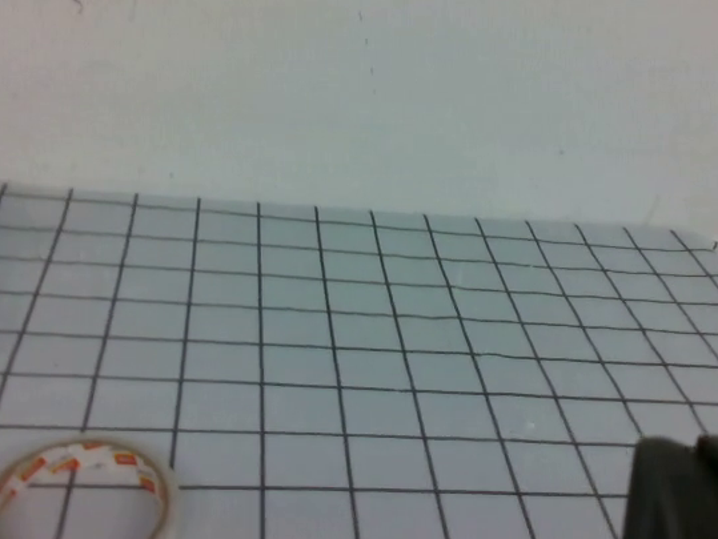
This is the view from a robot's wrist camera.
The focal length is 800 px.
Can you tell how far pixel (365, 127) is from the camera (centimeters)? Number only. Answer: 64.1
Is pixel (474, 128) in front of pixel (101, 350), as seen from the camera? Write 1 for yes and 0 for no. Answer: 0
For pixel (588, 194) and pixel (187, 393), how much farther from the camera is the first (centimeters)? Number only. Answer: 24.2
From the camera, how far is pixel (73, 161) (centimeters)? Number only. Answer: 62.1
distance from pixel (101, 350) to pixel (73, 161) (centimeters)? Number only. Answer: 19.7
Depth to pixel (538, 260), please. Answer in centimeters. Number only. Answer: 67.9
